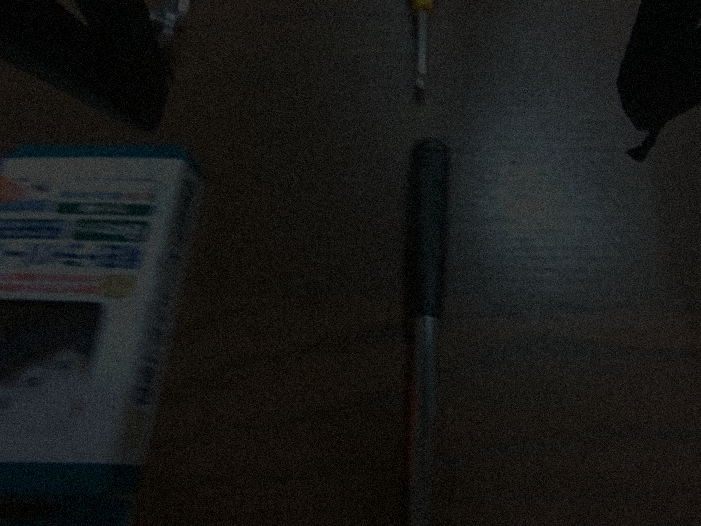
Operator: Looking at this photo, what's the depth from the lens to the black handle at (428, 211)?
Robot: 19.2 centimeters.
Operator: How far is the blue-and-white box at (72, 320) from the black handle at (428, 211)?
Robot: 14.1 centimeters.
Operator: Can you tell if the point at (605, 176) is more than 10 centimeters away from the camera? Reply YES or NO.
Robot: YES.
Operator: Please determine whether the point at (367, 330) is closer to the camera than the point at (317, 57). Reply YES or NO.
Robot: YES.
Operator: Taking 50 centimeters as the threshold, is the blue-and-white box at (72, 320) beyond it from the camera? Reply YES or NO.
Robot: NO.
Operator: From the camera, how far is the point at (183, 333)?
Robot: 19.1 centimeters.
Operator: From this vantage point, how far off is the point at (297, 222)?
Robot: 20.6 centimeters.
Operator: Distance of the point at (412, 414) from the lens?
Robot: 16.6 centimeters.
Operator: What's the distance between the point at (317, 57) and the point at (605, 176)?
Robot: 15.3 centimeters.
